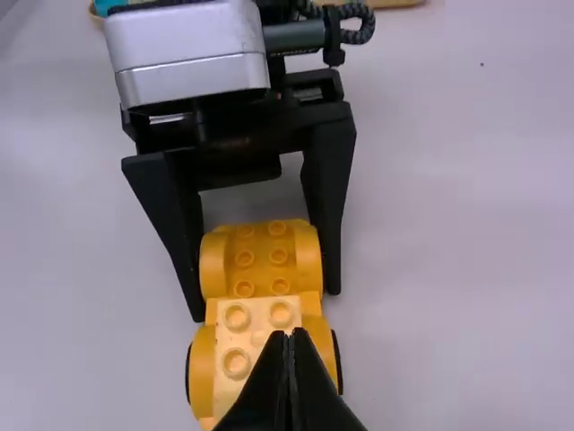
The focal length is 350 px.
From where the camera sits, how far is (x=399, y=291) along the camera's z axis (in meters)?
0.18

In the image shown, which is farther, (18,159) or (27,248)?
(18,159)

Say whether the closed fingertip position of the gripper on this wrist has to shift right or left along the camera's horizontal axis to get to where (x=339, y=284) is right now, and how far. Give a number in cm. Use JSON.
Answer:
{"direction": "right", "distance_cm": 2.4}

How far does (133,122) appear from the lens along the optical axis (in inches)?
6.07

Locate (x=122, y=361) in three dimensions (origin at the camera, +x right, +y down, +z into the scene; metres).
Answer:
(-0.078, 0.066, 0.163)

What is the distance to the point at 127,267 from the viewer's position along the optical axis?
19.4 cm

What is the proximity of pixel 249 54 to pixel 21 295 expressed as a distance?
0.593ft

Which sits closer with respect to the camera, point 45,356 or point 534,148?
point 45,356

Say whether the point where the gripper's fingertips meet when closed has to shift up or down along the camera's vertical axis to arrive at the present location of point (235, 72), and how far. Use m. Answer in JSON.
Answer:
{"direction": "up", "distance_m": 0.076}

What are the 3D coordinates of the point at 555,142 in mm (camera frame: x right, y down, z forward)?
(186, -54, 242)

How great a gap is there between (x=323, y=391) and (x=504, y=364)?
0.444 ft

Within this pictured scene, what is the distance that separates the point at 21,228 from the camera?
21.3 centimetres

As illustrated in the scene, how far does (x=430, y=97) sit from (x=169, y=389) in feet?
0.88

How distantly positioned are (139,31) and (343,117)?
0.287 ft

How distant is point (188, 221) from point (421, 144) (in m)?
0.17

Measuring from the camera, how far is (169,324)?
173 mm

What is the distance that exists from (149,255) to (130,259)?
0.034ft

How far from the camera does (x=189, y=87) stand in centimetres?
9.8

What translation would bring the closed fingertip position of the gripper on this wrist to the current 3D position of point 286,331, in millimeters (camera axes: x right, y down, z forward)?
(-1, 5, 31)

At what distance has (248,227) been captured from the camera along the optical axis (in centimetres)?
17.6

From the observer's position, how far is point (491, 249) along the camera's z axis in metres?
0.19

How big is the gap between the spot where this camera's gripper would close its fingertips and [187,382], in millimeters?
66

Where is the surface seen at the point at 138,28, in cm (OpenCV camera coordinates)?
(-3.9, -5.0, 9.2)

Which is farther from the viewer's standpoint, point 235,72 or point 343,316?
point 343,316

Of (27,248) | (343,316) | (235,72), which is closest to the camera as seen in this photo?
(235,72)

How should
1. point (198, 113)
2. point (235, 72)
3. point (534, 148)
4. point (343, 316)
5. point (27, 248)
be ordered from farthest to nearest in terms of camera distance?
point (534, 148) → point (27, 248) → point (343, 316) → point (198, 113) → point (235, 72)

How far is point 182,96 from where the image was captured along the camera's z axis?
0.324 feet
